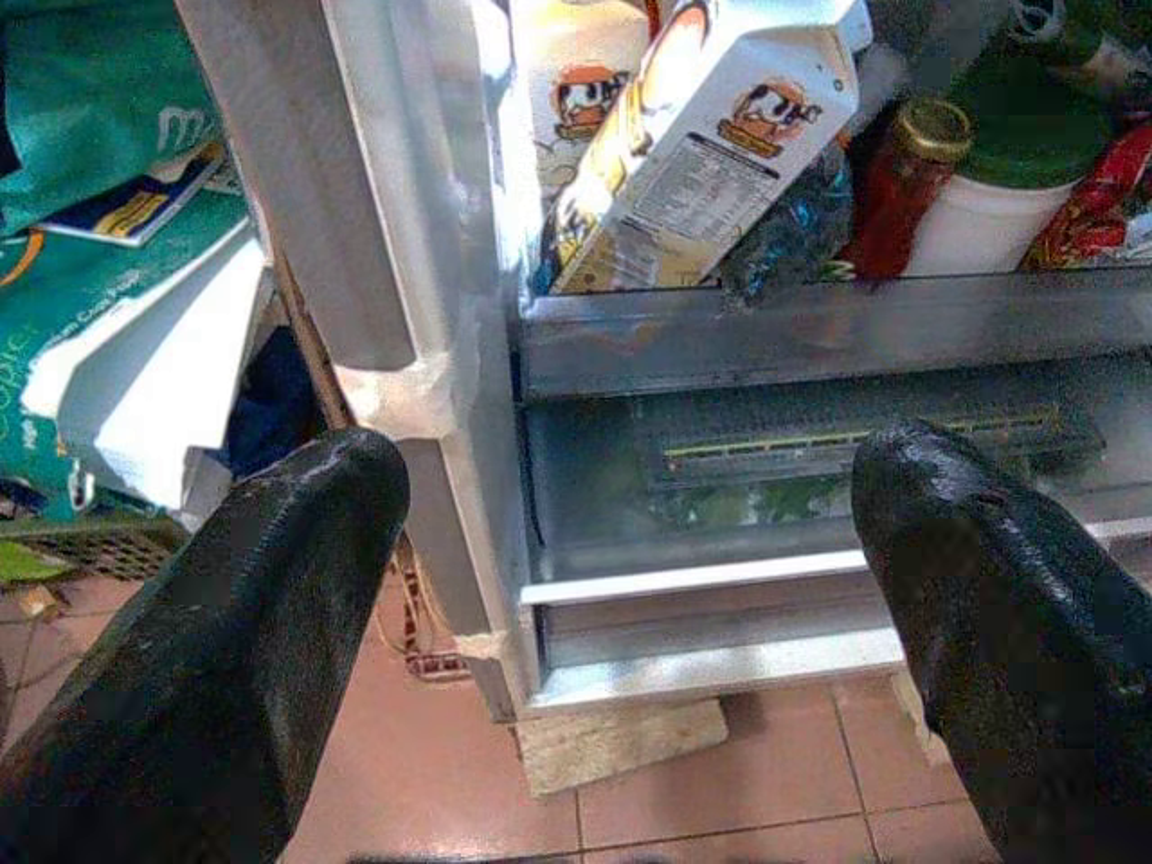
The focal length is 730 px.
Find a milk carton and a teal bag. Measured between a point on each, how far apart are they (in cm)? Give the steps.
Milk carton: at (742, 90), depth: about 29.0 cm
Teal bag: at (105, 99), depth: about 37.6 cm
Difference in the image plane: about 31.3 cm
Depth difference = 37.6 - 29.0 = 8.6 cm
Distance = sqrt(difference in the image plane^2 + depth difference^2) = sqrt(31.3^2 + 8.6^2) = 32.5 cm
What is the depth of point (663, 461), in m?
0.467
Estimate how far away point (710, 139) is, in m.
0.308
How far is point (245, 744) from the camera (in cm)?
6.2
